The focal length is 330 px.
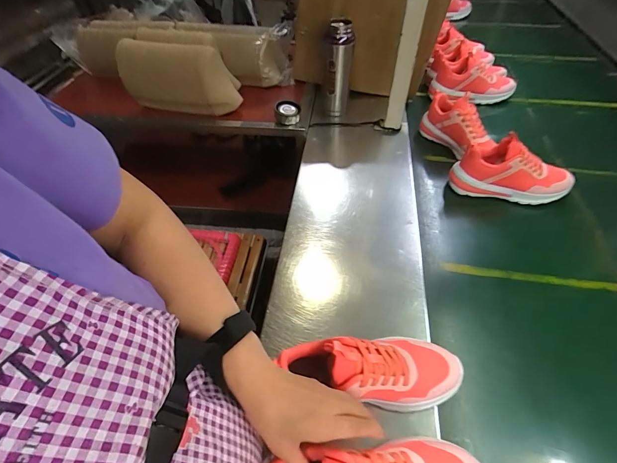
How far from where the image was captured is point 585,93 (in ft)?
3.88

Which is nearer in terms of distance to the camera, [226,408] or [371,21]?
[226,408]

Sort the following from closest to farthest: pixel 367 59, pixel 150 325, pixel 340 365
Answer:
pixel 150 325
pixel 340 365
pixel 367 59

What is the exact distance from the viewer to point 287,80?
1032 mm

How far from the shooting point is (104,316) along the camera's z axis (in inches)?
7.79

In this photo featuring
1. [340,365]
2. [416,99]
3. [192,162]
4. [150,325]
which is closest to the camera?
[150,325]

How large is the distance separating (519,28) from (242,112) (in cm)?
119.5

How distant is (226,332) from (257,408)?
77 millimetres

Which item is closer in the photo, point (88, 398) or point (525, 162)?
point (88, 398)

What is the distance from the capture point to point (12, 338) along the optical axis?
0.16m

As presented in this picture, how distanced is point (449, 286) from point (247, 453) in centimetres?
56.6

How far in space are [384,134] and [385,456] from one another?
0.76m

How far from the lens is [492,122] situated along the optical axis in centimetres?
104.5

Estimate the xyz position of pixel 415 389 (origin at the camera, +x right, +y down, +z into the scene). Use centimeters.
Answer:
(13.6, 20.2, 41.0)

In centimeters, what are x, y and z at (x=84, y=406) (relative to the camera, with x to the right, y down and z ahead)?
(-11.6, 9.1, 16.8)

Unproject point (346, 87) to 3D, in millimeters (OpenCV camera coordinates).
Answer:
(105, -401, 914)

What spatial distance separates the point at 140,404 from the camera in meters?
0.19

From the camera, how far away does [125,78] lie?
876 mm

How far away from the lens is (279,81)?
1026 mm

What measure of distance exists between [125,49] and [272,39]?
393 mm

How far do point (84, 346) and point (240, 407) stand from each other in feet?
0.59

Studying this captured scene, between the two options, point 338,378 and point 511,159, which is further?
point 511,159

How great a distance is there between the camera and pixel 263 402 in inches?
11.98
